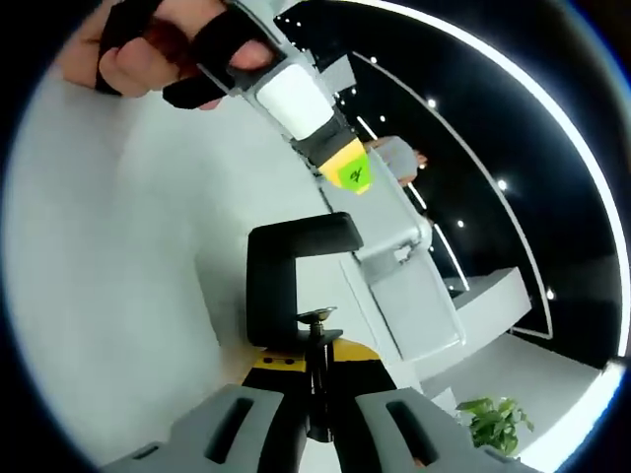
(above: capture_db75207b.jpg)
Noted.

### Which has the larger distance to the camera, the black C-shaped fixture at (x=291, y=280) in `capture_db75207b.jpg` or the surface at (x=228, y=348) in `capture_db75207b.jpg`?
the black C-shaped fixture at (x=291, y=280) in `capture_db75207b.jpg`

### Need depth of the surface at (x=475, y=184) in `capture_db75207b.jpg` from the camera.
109.5 in

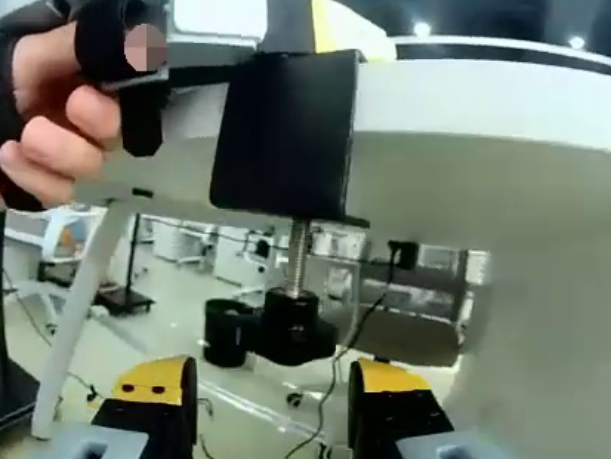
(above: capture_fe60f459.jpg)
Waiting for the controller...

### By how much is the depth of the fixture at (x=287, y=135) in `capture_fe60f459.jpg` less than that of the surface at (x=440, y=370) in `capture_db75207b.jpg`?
77.3 in

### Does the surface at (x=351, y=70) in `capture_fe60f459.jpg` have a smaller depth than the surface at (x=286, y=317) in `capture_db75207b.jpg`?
yes

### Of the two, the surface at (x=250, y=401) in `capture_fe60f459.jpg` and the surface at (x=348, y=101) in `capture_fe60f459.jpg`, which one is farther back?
the surface at (x=250, y=401) in `capture_fe60f459.jpg`

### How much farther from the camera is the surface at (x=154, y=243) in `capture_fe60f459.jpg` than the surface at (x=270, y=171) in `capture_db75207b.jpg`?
105.0 in

